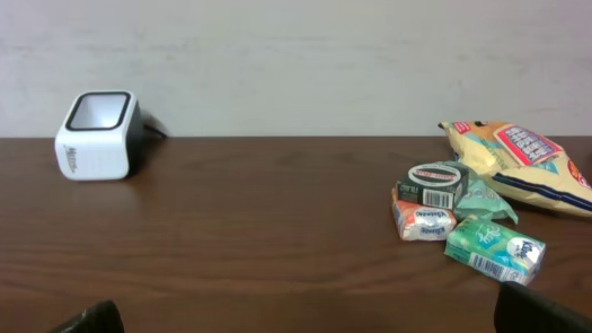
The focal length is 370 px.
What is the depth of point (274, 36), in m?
0.543
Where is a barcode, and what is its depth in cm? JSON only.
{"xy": [439, 199], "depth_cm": 38.5}
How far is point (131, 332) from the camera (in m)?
0.285
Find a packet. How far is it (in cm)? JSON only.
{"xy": [498, 251], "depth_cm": 32.7}
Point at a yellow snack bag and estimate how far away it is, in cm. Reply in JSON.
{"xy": [501, 157], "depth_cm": 47.8}
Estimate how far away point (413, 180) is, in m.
0.402
